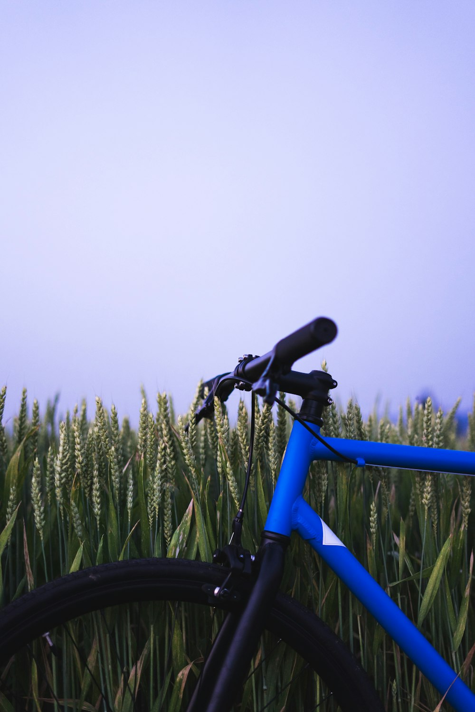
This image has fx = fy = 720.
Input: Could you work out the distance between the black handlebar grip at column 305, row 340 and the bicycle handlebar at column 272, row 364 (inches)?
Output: approximately 2.0 inches
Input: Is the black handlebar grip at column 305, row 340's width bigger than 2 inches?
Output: no
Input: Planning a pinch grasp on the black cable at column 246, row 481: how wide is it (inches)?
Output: approximately 0.2 inches
